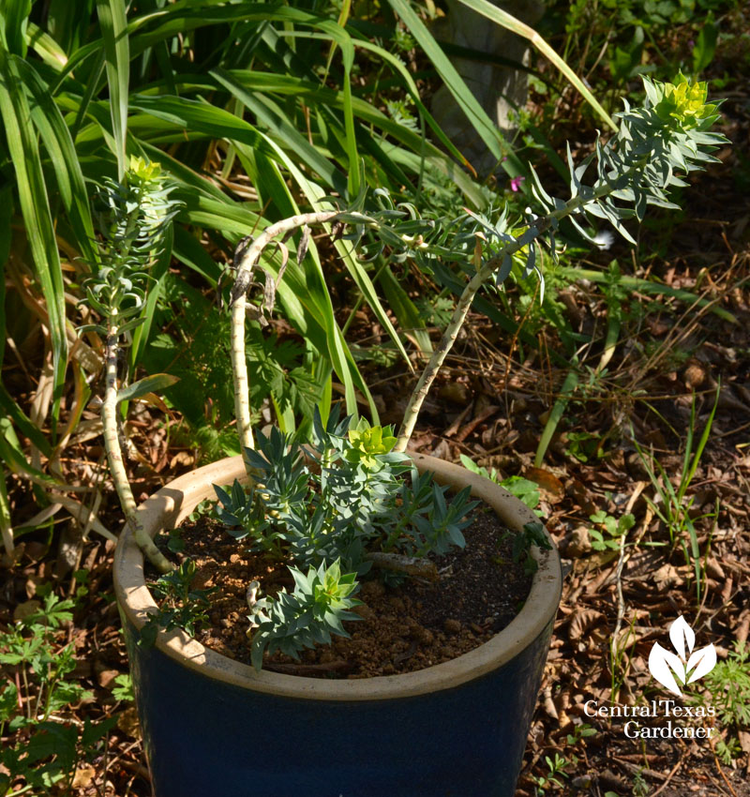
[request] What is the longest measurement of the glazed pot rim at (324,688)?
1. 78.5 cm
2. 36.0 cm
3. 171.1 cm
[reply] 2.
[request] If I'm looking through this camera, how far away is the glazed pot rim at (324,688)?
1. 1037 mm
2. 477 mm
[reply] 1.
